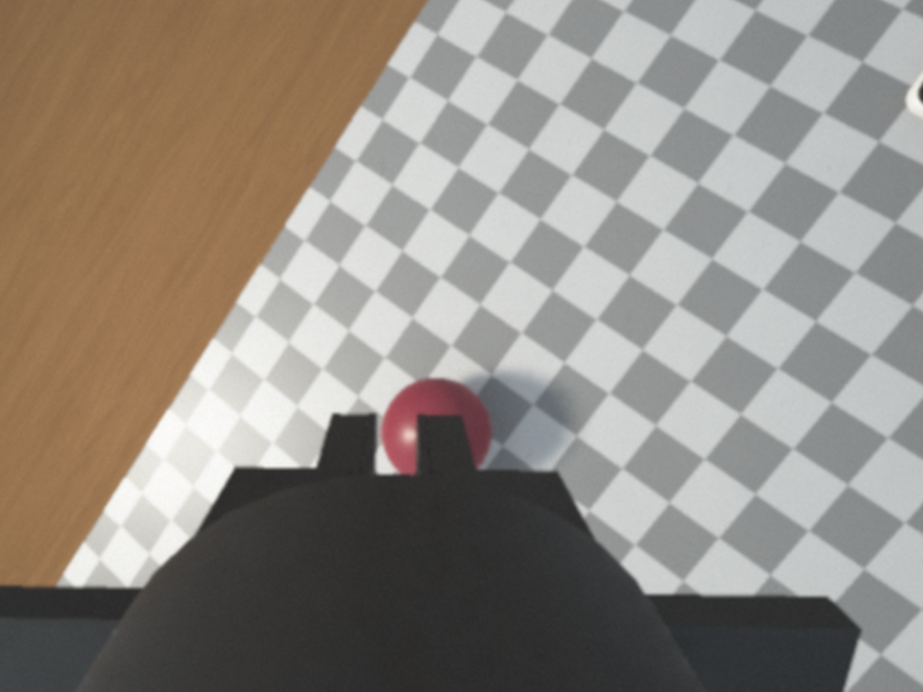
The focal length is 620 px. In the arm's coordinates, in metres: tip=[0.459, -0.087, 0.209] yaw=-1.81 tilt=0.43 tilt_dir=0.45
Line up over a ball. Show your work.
Ball: pixel (433, 402)
Spot straight below the gripper: (522, 413)
Error right in the picture ≈ -0.044 m
Error up in the picture ≈ 0.007 m
Picture right, in the arm's axes = (cos(yaw), sin(yaw)) = (cos(-1.81), sin(-1.81)) = (-0.237, -0.972)
Picture up, in the arm's axes = (-sin(yaw), cos(yaw)) = (0.972, -0.237)
Move = error right × picture right + error up × picture up = -0.044 × (-0.237, -0.972) + 0.007 × (0.972, -0.237) = (0.017, 0.041) m
Goal = tip + move = (0.459, -0.087) + (0.017, 0.041) = (0.476, -0.046) m
Length of the move = √(0.017² + 0.041²) = 0.044 m
Lined up already (within 0.02 m)? 0.044 ≥ 0.02, so no
